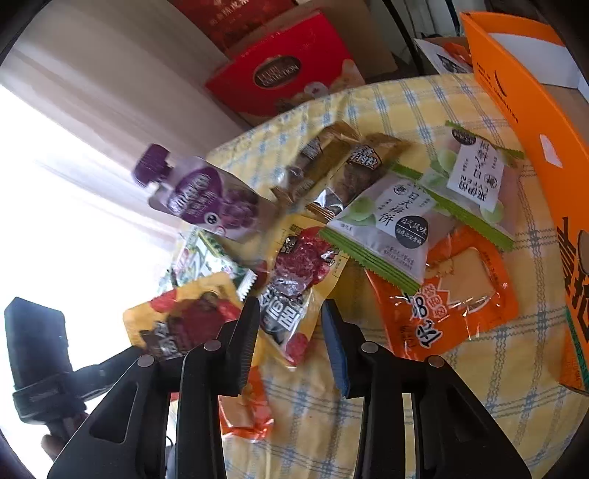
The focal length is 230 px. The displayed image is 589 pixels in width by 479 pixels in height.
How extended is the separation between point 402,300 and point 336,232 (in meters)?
0.055

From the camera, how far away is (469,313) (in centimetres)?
8.1

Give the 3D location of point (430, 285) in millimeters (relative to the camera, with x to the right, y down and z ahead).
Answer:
(73, 21, 99)

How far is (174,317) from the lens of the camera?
13.7cm

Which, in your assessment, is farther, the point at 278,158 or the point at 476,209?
the point at 278,158

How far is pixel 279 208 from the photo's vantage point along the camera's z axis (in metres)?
0.195

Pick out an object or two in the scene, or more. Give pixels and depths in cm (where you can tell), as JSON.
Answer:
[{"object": "orange box", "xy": [534, 122]}, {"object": "red gift box", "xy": [284, 70], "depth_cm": 38.6}, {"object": "orange pack", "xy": [449, 295], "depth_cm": 9.0}]

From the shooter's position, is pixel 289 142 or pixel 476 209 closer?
pixel 476 209

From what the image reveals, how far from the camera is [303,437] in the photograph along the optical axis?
4.24 inches

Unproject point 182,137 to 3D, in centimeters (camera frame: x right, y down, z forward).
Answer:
(-19.6, -19.7, 34.9)

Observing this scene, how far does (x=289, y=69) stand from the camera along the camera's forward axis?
1.257 ft

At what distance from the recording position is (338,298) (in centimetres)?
13.6

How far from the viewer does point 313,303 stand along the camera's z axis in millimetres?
136

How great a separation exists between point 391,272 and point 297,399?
100 mm

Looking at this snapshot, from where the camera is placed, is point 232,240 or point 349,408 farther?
point 232,240

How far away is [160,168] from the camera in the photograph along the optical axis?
13.4 cm

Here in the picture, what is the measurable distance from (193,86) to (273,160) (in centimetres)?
31.5

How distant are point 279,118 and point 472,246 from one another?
25.2 cm
